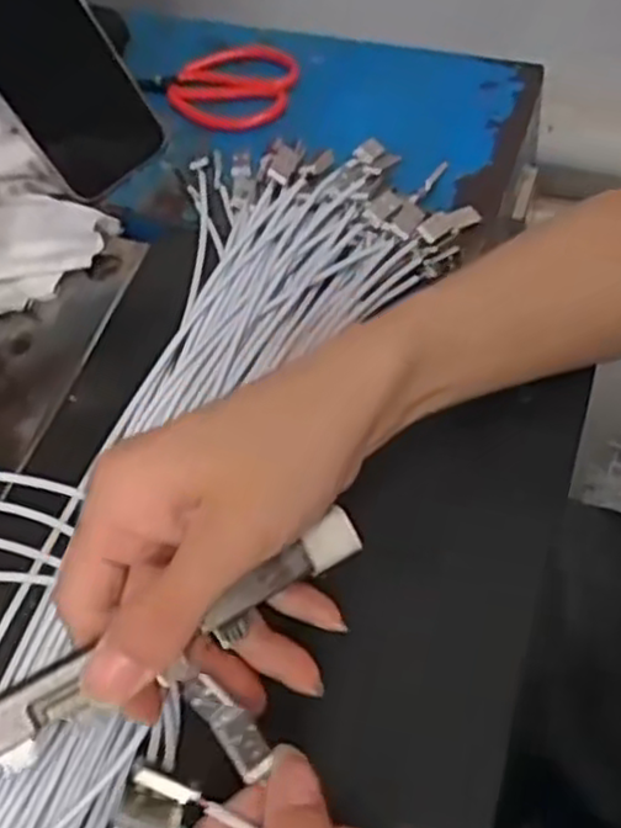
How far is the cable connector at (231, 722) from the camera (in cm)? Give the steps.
Opposite edges: (193, 675), (265, 775)
Real span ~ 4.2 cm
Span in the image = sqrt((265 - 193)**2 + (775 - 675)**2) = 123 px
Focal length ~ 840 px
Depth = focal length * real span / span in the image = 840 * 4.2 / 123 = 28.7 cm
